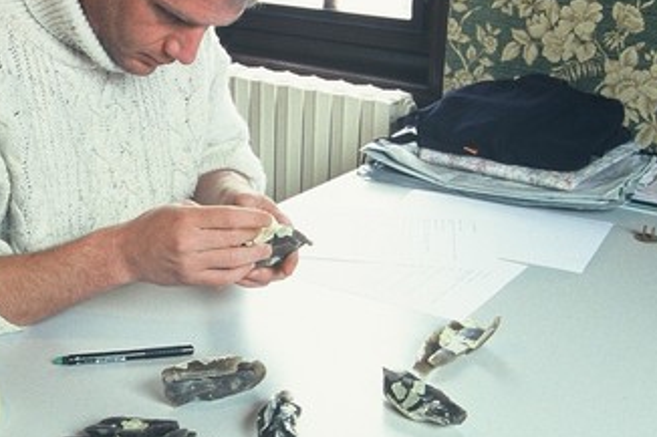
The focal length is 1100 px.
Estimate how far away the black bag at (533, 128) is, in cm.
166.5
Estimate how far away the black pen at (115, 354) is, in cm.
115.3
